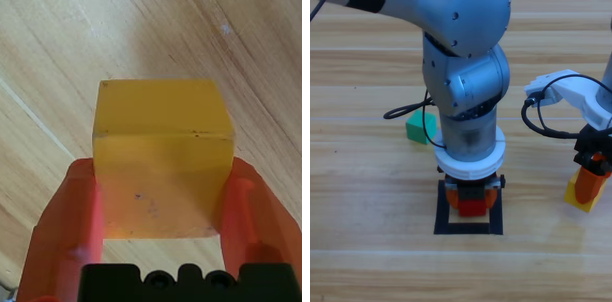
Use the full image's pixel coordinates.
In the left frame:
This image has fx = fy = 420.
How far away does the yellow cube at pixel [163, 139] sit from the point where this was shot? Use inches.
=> 4.7in.
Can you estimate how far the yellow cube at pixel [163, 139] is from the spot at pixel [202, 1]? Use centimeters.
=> 8.0cm.
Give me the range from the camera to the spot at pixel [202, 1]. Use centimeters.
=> 17.2cm.
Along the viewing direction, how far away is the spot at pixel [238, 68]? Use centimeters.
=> 18.7cm.
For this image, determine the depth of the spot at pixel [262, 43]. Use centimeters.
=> 18.0cm.
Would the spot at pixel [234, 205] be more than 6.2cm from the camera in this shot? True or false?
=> True.
